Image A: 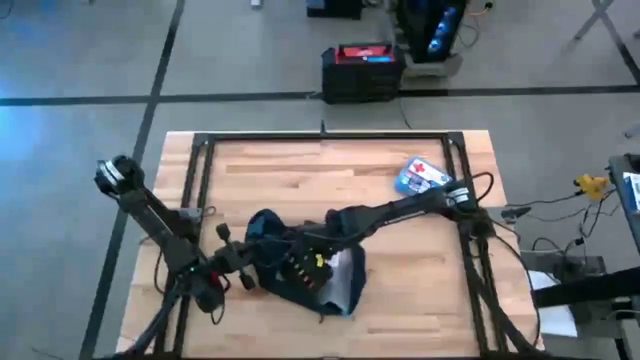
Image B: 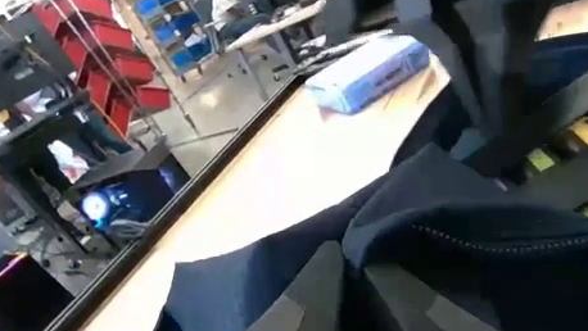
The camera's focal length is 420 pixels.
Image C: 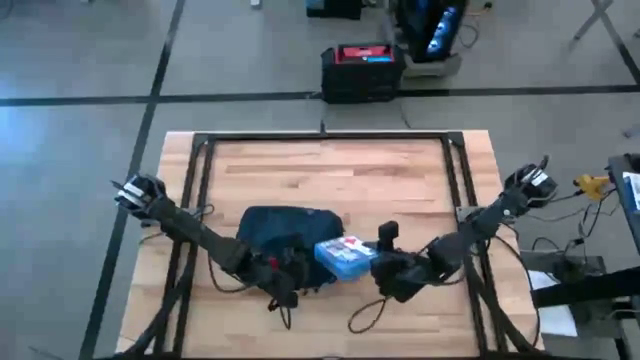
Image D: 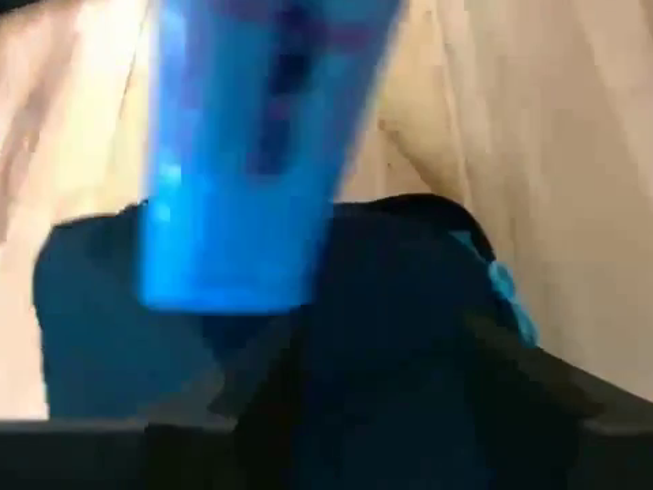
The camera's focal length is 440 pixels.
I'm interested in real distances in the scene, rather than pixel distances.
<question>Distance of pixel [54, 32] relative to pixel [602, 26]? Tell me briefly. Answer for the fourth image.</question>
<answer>The distance of pixel [602, 26] from pixel [54, 32] is about 533 mm.</answer>
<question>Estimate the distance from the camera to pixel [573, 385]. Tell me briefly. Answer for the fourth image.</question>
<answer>Pixel [573, 385] has a depth from the camera of 66 mm.</answer>
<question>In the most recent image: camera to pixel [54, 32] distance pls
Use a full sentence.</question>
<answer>The distance from the camera to pixel [54, 32] comes out to 492 mm.</answer>
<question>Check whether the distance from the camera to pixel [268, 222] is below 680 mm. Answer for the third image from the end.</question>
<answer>Yes</answer>
